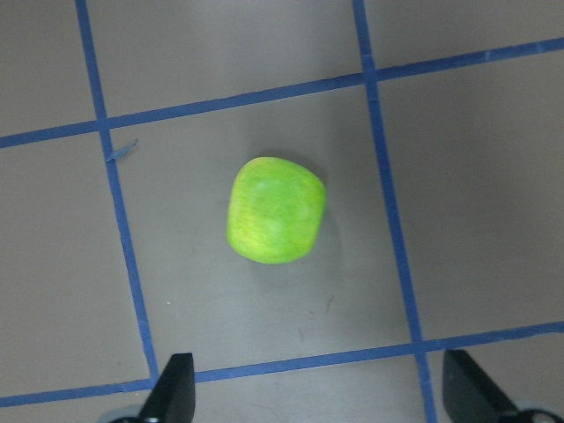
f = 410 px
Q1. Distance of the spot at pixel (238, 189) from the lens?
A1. Maybe 30.9 centimeters.

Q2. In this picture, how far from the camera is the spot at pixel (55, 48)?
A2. Somewhere near 36.0 centimeters.

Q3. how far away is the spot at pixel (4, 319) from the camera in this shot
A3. I'd say 38.0 centimeters.

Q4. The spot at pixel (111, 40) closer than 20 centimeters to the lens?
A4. no

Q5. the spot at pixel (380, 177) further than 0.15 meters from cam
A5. yes

